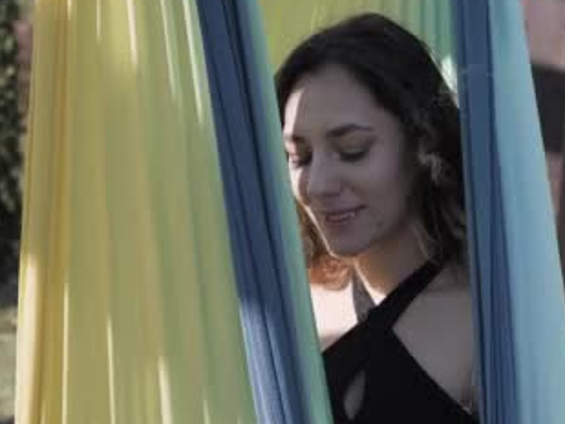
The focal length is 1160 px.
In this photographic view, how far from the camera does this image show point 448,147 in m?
1.42

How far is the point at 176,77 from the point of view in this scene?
1.27 m

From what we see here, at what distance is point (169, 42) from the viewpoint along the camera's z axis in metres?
1.26

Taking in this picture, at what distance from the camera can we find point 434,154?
139 cm

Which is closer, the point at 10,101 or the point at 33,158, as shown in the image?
the point at 33,158

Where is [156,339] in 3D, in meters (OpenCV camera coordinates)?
(-0.13, 0.14, 1.25)

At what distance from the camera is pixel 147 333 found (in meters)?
1.26

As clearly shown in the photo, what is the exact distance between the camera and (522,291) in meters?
1.31

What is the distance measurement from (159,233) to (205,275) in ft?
0.22

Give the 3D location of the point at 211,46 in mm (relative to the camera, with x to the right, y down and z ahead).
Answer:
(-76, -177, 1254)

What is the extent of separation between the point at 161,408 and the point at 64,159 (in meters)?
0.28

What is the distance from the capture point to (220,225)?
1254 mm

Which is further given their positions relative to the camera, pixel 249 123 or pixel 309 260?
pixel 309 260

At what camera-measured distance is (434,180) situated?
1408 mm

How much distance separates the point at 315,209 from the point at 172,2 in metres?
0.28

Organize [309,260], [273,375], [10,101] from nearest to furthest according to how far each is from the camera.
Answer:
[273,375], [309,260], [10,101]

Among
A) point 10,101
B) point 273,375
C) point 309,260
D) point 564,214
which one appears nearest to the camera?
point 273,375

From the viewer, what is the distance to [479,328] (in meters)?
1.29

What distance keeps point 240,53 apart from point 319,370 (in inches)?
13.7

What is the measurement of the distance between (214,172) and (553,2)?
1498mm

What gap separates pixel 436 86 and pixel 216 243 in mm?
372

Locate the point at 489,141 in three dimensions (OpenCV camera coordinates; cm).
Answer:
(24, -8, 133)

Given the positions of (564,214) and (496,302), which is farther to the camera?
(564,214)
